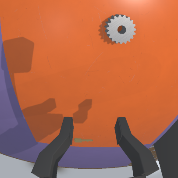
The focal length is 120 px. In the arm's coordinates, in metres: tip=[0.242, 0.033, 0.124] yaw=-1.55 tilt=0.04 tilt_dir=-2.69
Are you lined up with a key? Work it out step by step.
Key: at (81, 140)
Where the gripper would land: (92, 85)
Gap right in the picture ~ -0.021 m
Gap up in the picture ~ -0.190 m
Picture right, in the arm's axes = (cos(yaw), sin(yaw)) = (cos(-1.55), sin(-1.55)) = (0.021, -1.000)
Picture up, in the arm's axes = (-sin(yaw), cos(yaw)) = (1.000, 0.021)
Move = gap right * picture right + gap up * picture up = -0.021 * (0.021, -1.000) + (-0.190) * (1.000, 0.021) = (-0.190, 0.017) m
New position = tip + move = (0.242, 0.033) + (-0.190, 0.017) = (0.052, 0.050) m
Length of the move = sqrt((-0.190)**2 + 0.017**2) = 0.191 m
Lined up (within 0.02 m)? 0.191 >= 0.02, so no
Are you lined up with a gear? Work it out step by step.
Gear: at (125, 30)
Where the gripper would land: (92, 85)
Gap right in the picture ~ 0.036 m
Gap up in the picture ~ 0.094 m
Picture right, in the arm's axes = (cos(yaw), sin(yaw)) = (cos(-1.55), sin(-1.55)) = (0.021, -1.000)
Picture up, in the arm's axes = (-sin(yaw), cos(yaw)) = (1.000, 0.021)
Move = gap right * picture right + gap up * picture up = 0.036 * (0.021, -1.000) + 0.094 * (1.000, 0.021) = (0.095, -0.034) m
New position = tip + move = (0.242, 0.033) + (0.095, -0.034) = (0.337, -0.001) m
Length of the move = sqrt(0.095**2 + (-0.034)**2) = 0.101 m
Lined up (within 0.02 m)? 0.101 >= 0.02, so no
